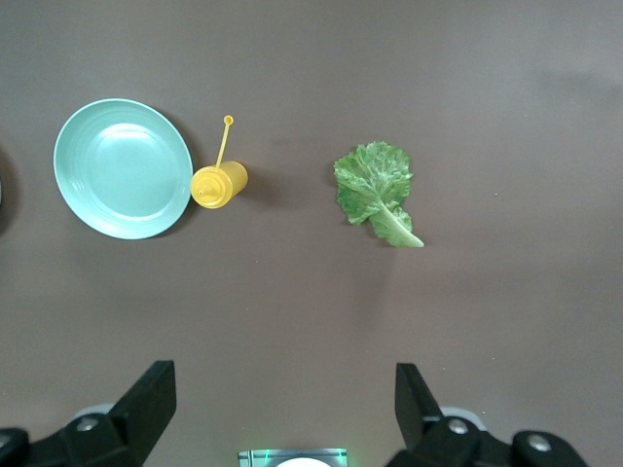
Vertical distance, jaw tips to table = 42.2 cm.
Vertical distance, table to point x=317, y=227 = 0.0 cm.
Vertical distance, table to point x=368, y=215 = 2.3 cm.
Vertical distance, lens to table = 56.7 cm.
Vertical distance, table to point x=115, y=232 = 2.3 cm.
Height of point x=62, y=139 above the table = 2.6 cm.
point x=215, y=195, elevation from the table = 15.3 cm.
